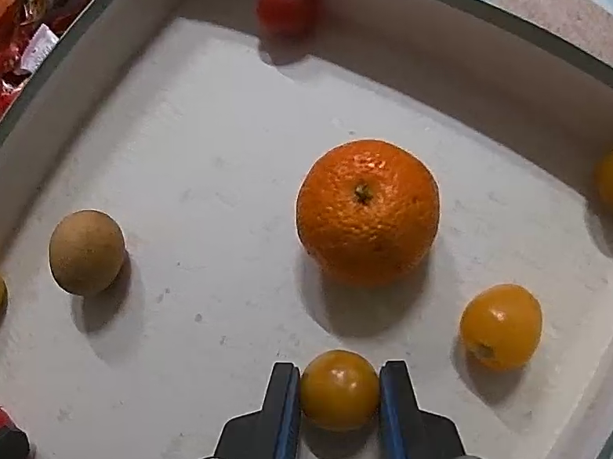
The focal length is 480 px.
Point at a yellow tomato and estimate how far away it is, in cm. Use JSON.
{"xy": [341, 381], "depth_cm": 11.1}
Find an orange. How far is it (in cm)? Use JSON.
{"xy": [368, 205], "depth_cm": 11.1}
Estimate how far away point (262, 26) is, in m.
0.16
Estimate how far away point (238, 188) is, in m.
0.15
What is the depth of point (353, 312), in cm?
13.5
